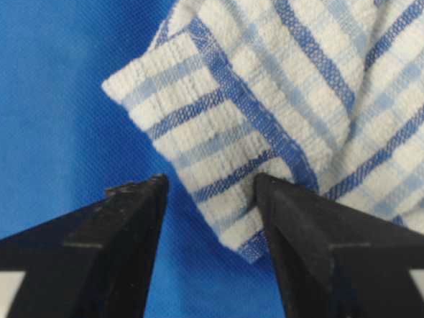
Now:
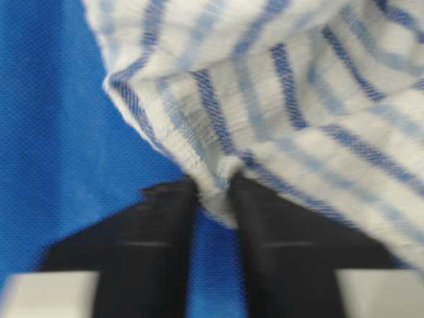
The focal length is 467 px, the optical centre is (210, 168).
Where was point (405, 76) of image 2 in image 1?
out of view
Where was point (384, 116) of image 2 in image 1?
out of view
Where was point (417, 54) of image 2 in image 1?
out of view
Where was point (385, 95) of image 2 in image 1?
out of view
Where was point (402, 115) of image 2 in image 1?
out of view
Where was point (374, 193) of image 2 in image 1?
out of view
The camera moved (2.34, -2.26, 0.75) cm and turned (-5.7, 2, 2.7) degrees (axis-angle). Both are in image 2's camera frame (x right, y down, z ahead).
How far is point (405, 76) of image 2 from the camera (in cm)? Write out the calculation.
Match in image 1: out of view, so can't triangulate
Depth ≈ 16.9 cm
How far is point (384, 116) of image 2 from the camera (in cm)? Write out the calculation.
Match in image 1: out of view, so can't triangulate
Depth ≈ 16.8 cm
